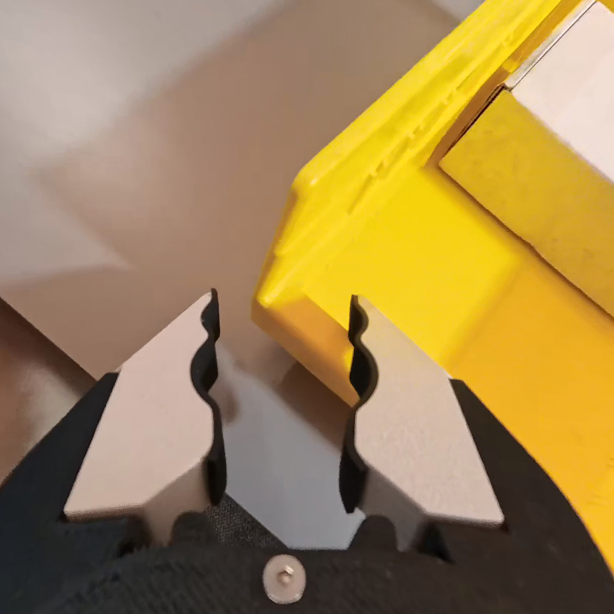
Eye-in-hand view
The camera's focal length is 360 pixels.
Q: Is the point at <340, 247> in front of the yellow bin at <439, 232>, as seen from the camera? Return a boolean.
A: true
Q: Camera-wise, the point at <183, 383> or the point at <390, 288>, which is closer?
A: the point at <183, 383>
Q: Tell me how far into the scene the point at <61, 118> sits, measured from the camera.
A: 19.0 cm
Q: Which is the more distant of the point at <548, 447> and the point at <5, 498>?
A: the point at <548, 447>
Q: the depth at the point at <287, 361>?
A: 18.0 cm
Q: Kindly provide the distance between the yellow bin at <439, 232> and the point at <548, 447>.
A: 12.8 cm
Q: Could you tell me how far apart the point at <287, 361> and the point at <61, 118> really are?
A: 17.4 cm
